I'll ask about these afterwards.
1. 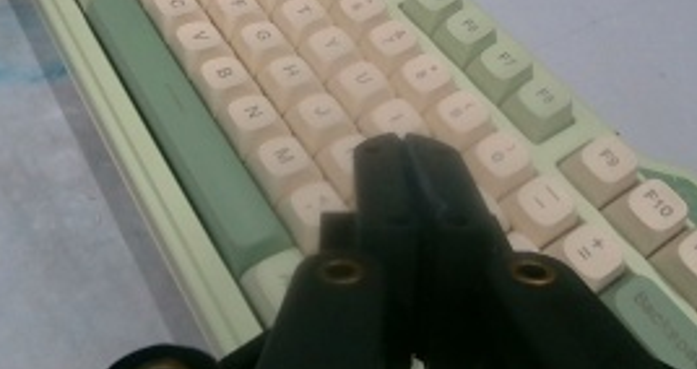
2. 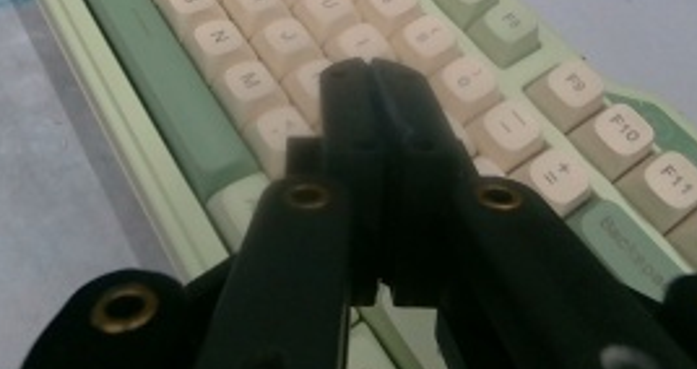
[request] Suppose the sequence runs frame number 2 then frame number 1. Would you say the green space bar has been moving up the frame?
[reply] No.
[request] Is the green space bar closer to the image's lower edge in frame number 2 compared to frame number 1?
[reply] No.
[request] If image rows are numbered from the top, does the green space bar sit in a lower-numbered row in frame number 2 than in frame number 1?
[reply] Yes.
